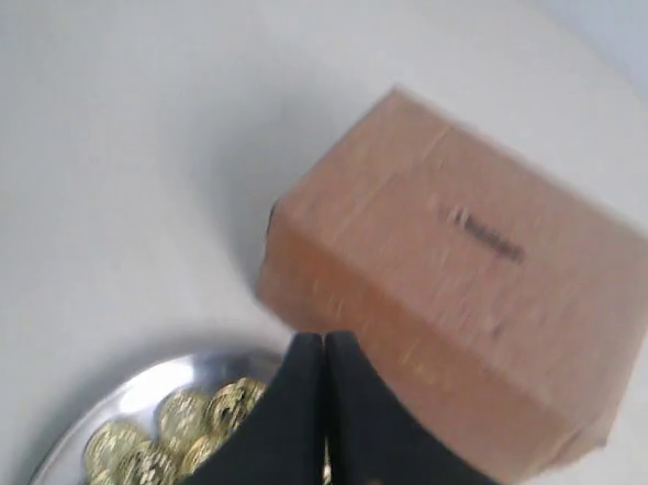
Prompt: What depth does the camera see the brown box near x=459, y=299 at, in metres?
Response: roughly 0.278 m

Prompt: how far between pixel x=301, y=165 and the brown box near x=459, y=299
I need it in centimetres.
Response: roughly 21.1 cm

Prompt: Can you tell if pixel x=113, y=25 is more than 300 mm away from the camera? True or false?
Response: true

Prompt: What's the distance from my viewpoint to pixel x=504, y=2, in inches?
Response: roughly 24.6 in

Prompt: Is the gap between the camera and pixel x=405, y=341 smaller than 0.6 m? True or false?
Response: true

